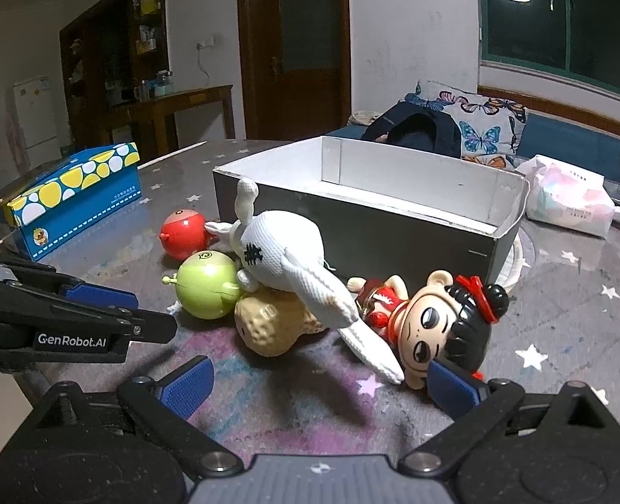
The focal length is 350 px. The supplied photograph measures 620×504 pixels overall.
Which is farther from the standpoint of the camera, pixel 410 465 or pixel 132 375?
pixel 132 375

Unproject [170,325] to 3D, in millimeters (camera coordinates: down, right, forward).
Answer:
(45, -88, 202)

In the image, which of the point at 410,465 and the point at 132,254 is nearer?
the point at 410,465

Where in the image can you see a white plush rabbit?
(287, 251)

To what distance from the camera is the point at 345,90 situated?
2.09m

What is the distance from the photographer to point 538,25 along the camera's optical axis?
173.0 centimetres

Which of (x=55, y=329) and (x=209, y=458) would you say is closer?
(x=209, y=458)

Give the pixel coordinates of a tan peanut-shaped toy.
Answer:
(269, 326)

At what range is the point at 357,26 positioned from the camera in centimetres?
185.1

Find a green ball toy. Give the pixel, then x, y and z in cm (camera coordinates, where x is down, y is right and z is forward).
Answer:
[208,284], at (2.1, -6.8, 22.6)

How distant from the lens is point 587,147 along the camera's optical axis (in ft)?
4.53

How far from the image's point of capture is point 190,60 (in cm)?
248.9

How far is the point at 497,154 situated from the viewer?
4.761 ft

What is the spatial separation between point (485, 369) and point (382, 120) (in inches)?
48.40

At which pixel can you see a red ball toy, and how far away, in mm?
(181,232), 302 mm

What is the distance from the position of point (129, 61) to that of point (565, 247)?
4137 mm

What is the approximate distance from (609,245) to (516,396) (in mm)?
424

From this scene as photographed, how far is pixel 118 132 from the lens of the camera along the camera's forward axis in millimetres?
3666

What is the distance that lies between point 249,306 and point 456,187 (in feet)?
0.96

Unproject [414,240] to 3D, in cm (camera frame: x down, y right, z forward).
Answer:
(-0.8, 7.1, 23.2)

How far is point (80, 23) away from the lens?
2793 millimetres
